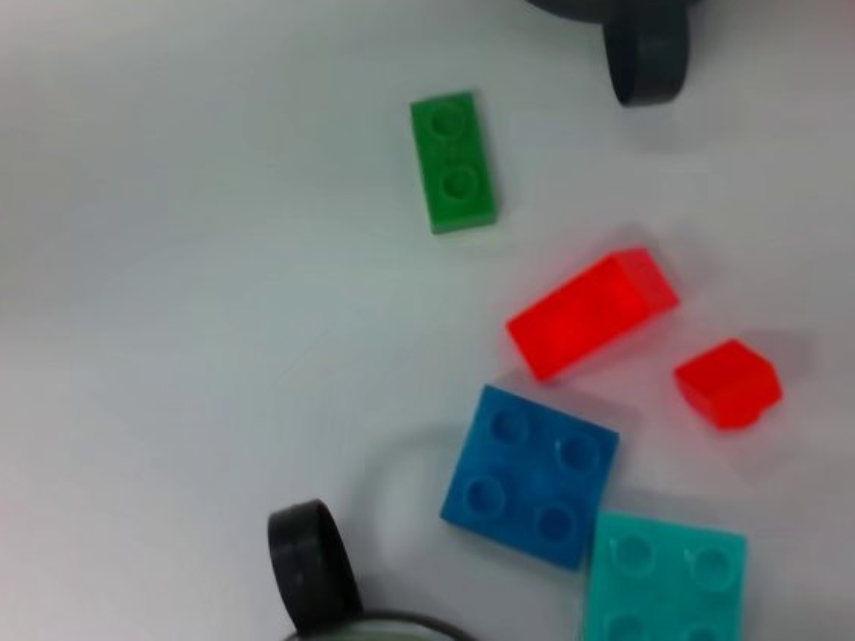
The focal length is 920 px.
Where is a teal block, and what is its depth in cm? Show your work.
Pixel: (665, 580)
Edge pixels: (590, 575), (741, 590)
Size in the image = sqrt((741 - 590)**2 + (590 - 575)**2) = 152 px
Physical size ~ 3.1 cm
Distance from the camera = focal length * physical size / size in the image = 920 * 3.1 / 152 = 18.8 cm
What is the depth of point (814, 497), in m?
0.21
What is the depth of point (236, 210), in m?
0.24
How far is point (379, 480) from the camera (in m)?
0.22
